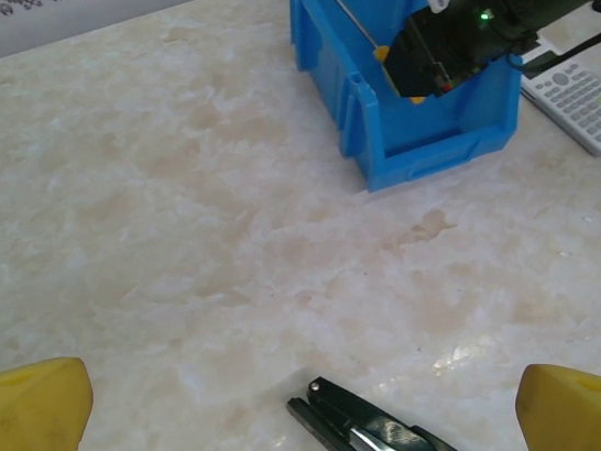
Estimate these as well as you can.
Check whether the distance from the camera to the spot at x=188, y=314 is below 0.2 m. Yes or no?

No.

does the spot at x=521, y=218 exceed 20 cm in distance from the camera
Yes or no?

Yes.

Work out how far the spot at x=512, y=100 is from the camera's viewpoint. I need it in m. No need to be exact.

0.40

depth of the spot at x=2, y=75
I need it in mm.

527

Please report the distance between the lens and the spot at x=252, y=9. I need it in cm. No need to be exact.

58

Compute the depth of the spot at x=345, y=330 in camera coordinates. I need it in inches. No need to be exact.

15

